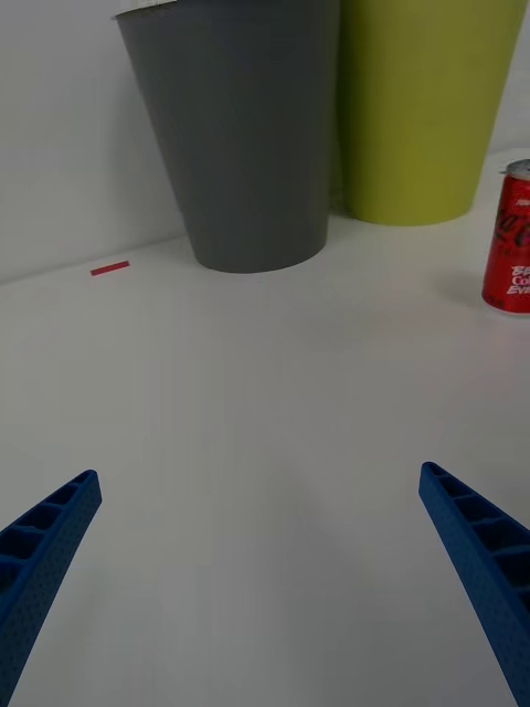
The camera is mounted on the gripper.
Given 12 centimetres, is the can at column 509, row 242 nearer the camera than that?
A: Yes
B: No
B

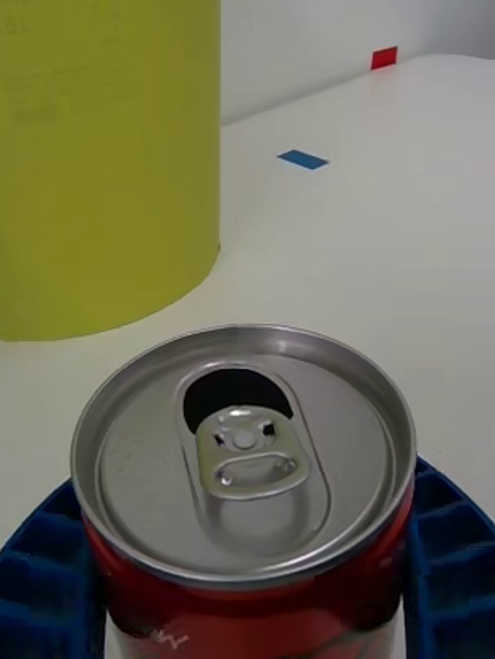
Given 50 centimetres, is the spot at pixel column 37, row 353 nearer the camera than that?
A: Yes
B: No
A

